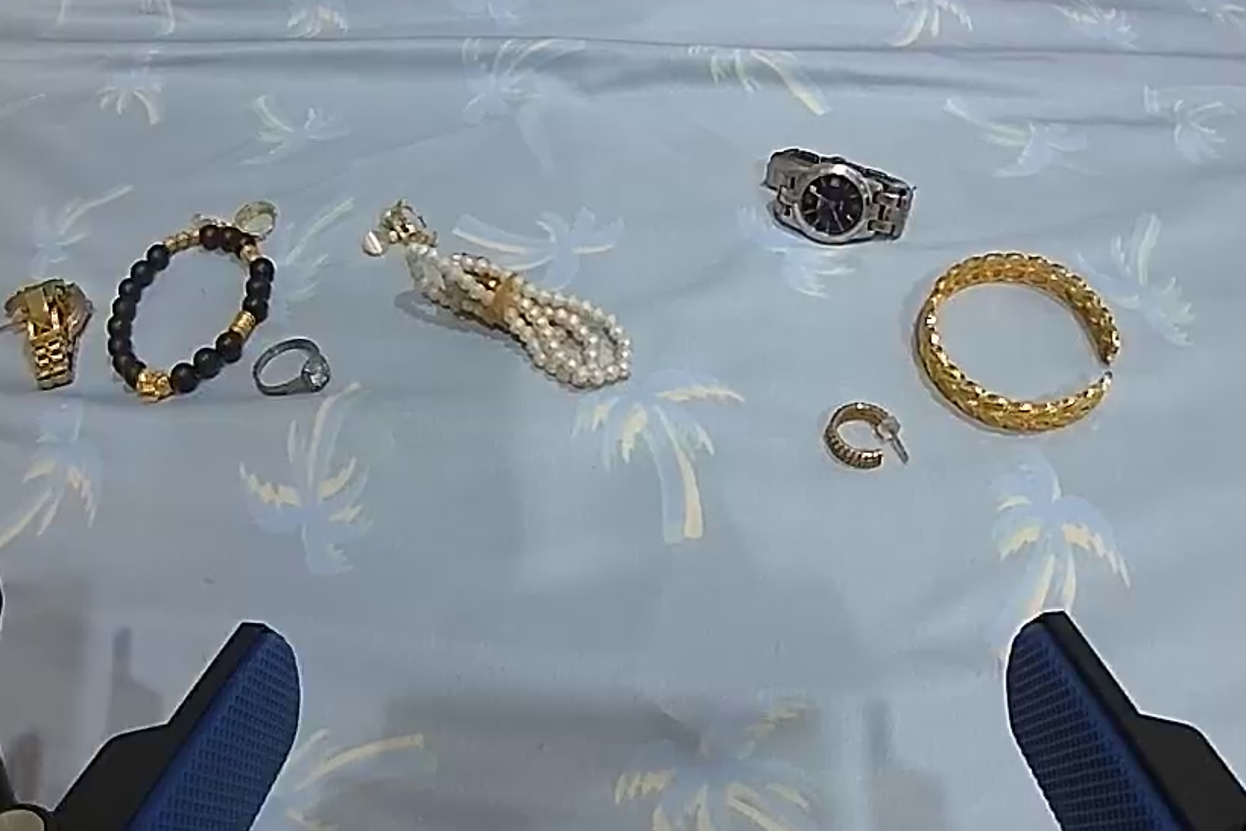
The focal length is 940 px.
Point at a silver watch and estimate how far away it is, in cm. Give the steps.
Position in the image: (822, 198)
Endpoints: (766, 186), (908, 217)
Size in the image = sqrt((908 - 766)**2 + (217 - 186)**2) = 145 px
True size ~ 4.4 cm
Depth = focal length * true size / size in the image = 940 * 4.4 / 145 = 28.5 cm
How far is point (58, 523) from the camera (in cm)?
21.7
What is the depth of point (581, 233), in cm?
28.1
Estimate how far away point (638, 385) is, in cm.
24.1
